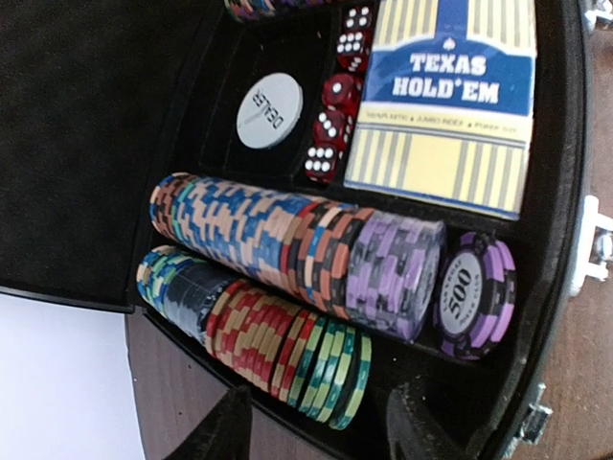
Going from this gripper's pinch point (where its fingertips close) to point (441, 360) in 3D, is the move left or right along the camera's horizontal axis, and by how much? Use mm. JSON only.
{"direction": "right", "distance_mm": 45}

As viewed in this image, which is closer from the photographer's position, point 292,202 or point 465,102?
point 465,102

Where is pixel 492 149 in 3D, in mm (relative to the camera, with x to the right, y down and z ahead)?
(57, -29, 90)

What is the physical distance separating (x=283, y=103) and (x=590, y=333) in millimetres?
180

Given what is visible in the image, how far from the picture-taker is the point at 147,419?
24.0 cm

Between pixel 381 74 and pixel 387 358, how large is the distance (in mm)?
113

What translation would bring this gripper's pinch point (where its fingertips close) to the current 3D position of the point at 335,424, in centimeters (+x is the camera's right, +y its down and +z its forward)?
(0.6, 1.3, 0.8)

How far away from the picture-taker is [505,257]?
7.9 centimetres

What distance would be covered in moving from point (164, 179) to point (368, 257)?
0.431 ft

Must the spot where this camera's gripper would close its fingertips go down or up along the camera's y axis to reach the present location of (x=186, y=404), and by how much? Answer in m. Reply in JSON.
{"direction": "down", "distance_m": 0.071}

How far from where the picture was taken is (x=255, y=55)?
183mm

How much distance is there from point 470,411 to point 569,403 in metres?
0.048

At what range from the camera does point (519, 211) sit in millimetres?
86

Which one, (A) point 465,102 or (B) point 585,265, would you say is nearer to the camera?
(B) point 585,265

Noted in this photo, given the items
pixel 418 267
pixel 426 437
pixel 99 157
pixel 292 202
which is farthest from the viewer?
pixel 99 157

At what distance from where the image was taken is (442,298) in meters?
0.096

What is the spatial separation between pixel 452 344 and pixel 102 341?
0.972 ft

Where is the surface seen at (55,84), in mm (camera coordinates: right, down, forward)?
(-156, -92, 134)

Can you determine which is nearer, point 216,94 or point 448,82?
point 448,82

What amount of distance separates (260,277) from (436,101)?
94mm

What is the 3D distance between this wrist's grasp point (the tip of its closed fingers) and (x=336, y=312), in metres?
0.031

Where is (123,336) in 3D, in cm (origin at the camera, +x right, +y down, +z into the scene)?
(-18.6, 9.4, 26.3)

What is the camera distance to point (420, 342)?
0.101 metres

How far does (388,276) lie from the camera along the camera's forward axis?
8.8cm

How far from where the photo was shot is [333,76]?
0.140 meters

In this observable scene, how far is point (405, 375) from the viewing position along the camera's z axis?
0.119 metres

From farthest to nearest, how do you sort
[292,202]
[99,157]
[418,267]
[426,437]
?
[99,157]
[292,202]
[418,267]
[426,437]
